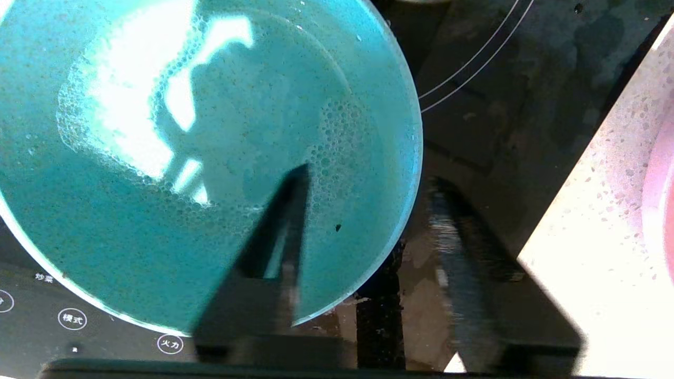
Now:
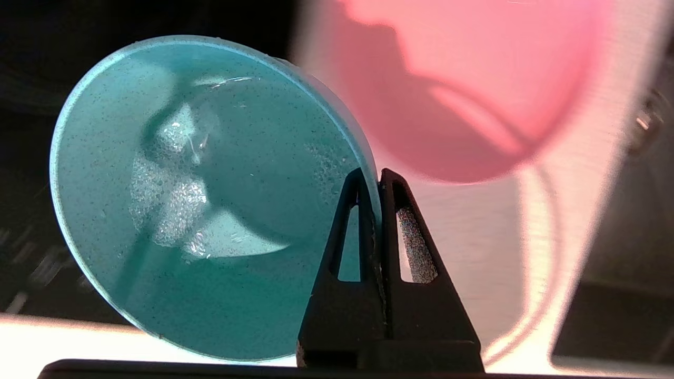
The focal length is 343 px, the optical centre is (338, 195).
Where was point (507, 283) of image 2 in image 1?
out of view
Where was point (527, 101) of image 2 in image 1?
out of view
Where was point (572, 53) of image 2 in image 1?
out of view
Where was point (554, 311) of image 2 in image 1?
out of view
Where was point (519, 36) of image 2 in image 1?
out of view
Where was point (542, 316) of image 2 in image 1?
out of view
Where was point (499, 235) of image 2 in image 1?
out of view
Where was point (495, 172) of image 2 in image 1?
out of view
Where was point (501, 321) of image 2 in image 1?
out of view
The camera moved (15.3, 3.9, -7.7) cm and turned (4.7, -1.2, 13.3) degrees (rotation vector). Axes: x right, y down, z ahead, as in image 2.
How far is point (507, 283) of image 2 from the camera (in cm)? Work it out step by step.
Same point in image 1: out of view, so can't triangulate
Estimated depth ≈ 30.2 cm
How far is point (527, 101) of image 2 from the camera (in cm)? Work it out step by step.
Same point in image 1: out of view, so can't triangulate
Estimated depth ≈ 26.4 cm
